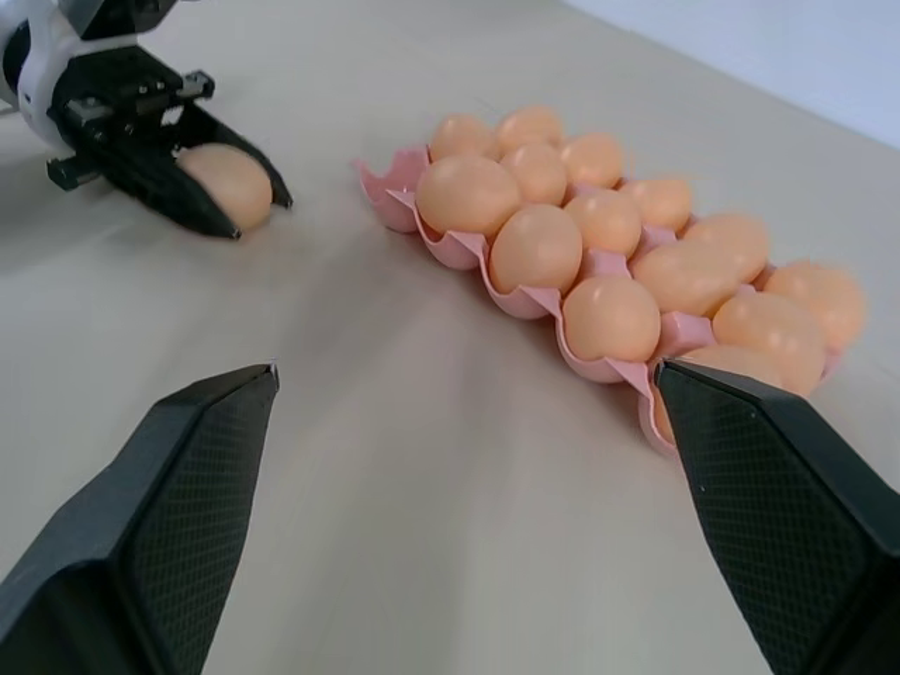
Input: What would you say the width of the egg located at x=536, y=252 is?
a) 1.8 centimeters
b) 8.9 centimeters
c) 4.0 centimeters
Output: c
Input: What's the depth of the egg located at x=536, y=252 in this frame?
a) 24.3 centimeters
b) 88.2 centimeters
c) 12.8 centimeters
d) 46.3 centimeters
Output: a
